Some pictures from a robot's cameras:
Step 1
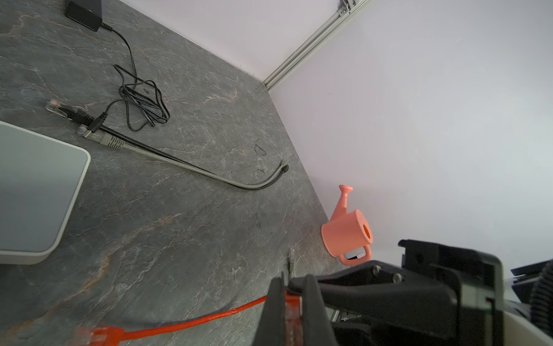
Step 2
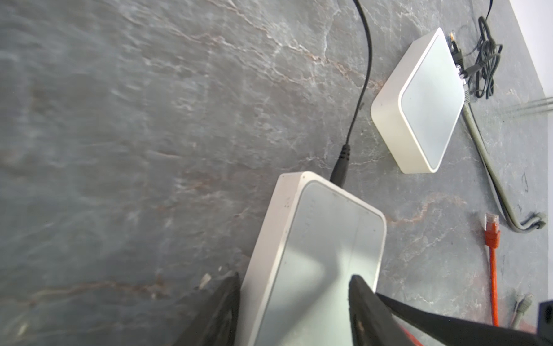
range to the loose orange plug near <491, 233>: 25.6 cm
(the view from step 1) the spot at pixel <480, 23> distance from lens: 55.0 cm
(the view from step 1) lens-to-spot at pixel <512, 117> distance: 52.9 cm
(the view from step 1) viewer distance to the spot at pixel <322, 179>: 78.4 cm
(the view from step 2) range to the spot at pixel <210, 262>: 9.7 cm
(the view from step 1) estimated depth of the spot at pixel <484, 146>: 56.0 cm
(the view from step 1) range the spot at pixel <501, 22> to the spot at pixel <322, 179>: 64.9 cm
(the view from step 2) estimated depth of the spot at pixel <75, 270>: 7.6 cm
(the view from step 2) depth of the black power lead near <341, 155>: 13.5 cm
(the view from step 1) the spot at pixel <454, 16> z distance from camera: 57.8 cm
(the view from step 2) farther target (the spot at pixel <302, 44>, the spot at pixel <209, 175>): the spot at pixel <302, 44>
